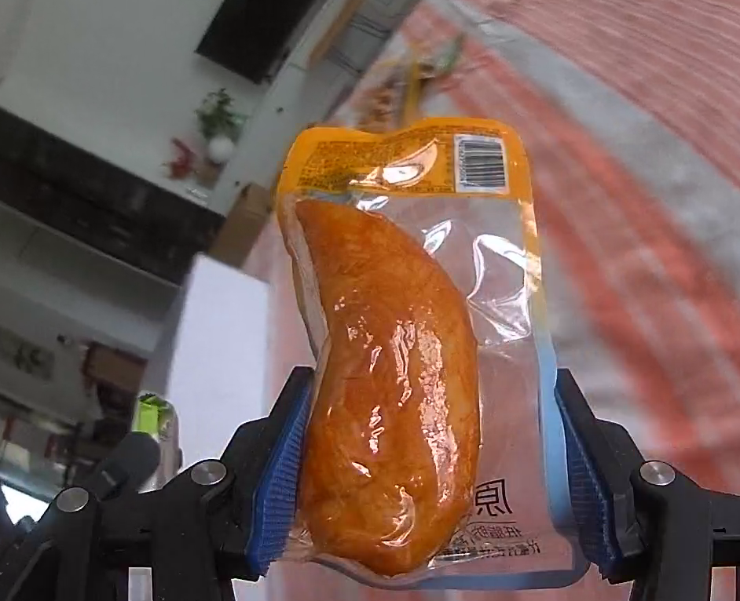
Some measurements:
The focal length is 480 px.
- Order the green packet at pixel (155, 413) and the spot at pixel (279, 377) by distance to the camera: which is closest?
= green packet at pixel (155, 413)
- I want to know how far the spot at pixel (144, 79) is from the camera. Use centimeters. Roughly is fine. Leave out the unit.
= 269
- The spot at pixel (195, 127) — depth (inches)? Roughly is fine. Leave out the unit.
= 117
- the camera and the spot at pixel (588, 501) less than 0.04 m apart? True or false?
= false
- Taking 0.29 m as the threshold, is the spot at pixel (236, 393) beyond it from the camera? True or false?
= true
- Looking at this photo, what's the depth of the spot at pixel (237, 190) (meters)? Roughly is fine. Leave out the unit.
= 3.16
